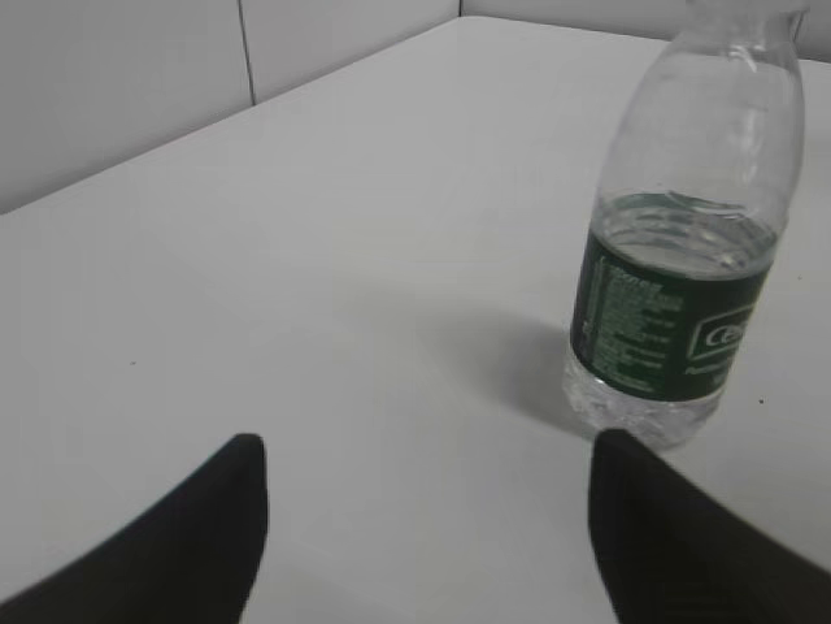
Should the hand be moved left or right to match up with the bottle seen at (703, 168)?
For the bottle seen at (703, 168), it's right.

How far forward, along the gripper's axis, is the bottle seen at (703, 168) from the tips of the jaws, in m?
0.100 m in the pointing direction.

